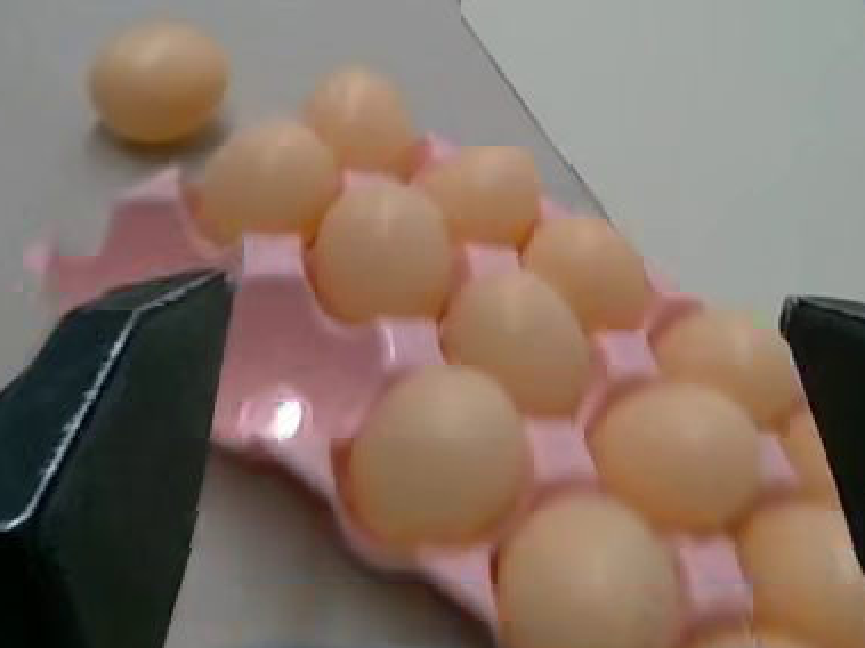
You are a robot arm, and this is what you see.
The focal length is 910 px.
distance camera the egg near 158,78 About 28.6 centimetres from the camera.
How wide does the egg near 158,78 measure? 4.5 centimetres
